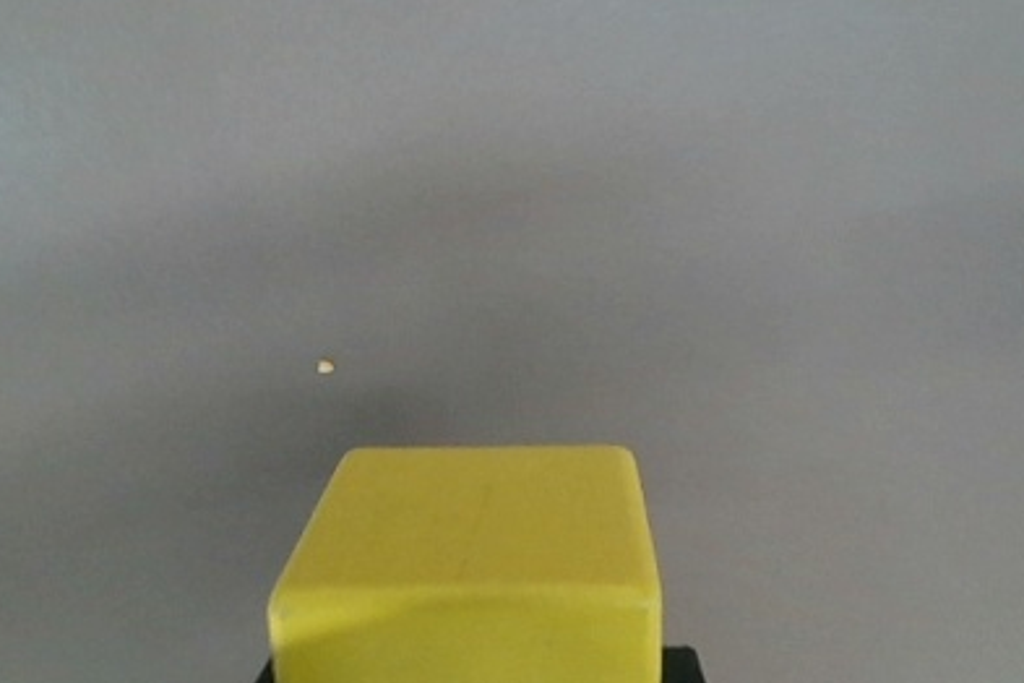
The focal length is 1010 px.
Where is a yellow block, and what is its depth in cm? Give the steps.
Pixel: (465, 606)
Opposite edges: (278, 681), (658, 676)
Apparent span = sqrt((658 - 278)^2 + (681 - 676)^2) = 380 px
Actual span ≈ 4.8 cm
Depth = focal length * actual span / apparent span = 1010 * 4.8 / 380 = 12.8 cm
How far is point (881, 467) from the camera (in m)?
0.342
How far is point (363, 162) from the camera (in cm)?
32.1
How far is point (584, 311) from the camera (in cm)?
33.2
